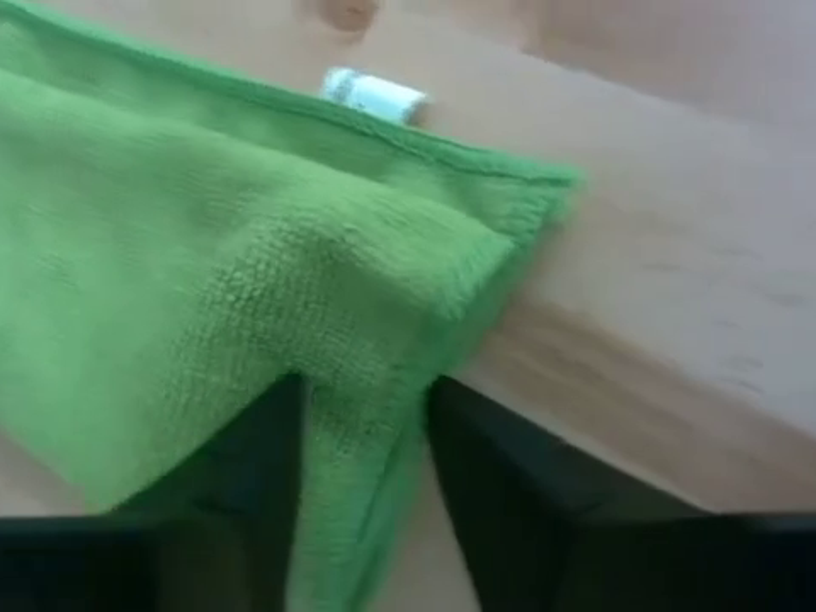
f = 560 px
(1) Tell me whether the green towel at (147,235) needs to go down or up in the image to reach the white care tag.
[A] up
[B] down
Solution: [A]
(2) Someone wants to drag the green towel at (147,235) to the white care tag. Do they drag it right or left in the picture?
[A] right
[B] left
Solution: [A]
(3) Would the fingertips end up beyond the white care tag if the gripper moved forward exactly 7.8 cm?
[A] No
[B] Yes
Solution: [B]
